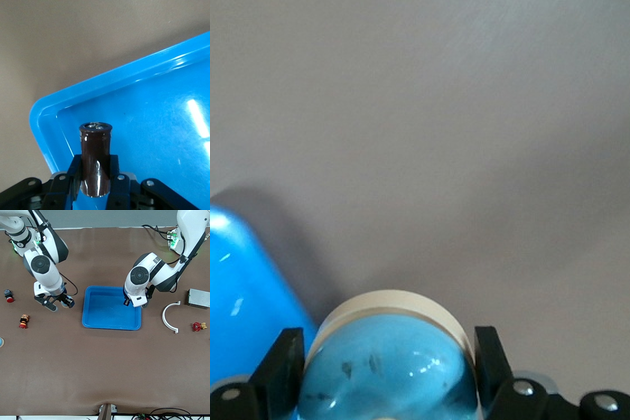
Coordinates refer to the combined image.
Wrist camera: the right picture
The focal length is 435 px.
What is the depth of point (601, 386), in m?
0.295
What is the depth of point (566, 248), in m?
0.283
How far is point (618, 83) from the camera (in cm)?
26.9
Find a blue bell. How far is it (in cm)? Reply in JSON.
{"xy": [386, 375], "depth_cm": 12.3}
